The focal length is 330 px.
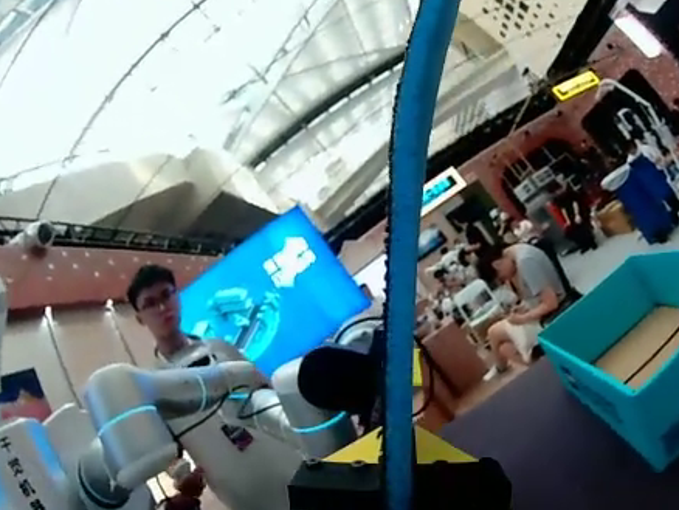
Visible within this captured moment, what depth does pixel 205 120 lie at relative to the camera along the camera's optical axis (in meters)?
4.522

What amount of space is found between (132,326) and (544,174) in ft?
20.280

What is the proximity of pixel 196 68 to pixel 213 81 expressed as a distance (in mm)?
417

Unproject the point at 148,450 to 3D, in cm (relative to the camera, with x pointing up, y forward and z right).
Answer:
(-27.0, 36.9, -31.0)

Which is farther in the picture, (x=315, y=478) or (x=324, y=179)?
(x=324, y=179)

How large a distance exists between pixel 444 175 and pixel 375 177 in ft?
4.944

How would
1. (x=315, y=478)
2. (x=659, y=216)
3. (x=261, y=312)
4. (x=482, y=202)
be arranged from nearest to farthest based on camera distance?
(x=315, y=478) < (x=261, y=312) < (x=659, y=216) < (x=482, y=202)

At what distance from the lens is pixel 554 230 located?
4179 mm

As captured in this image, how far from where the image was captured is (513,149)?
6029 mm

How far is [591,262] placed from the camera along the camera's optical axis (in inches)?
129.72

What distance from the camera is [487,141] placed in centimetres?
650.7

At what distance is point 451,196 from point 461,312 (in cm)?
374.4

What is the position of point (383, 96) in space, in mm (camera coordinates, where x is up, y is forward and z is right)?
(3286, 6152, 757)

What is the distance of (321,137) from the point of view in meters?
6.310

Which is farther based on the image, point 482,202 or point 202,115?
point 482,202

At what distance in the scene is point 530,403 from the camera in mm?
567

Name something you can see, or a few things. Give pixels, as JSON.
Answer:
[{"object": "insole", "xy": [410, 220]}]

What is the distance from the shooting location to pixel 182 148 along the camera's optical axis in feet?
14.948
